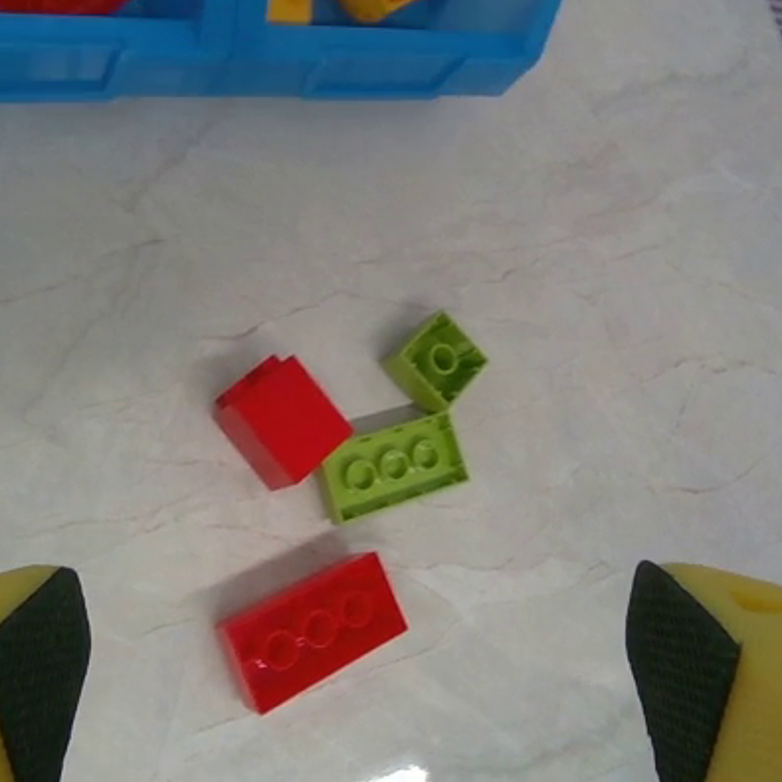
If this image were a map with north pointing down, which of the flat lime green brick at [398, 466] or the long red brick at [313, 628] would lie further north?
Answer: the long red brick
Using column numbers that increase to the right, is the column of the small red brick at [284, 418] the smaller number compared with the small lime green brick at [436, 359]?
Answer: yes
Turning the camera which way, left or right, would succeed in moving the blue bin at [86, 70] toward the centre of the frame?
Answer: left
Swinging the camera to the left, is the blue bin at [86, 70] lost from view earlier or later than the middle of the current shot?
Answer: later
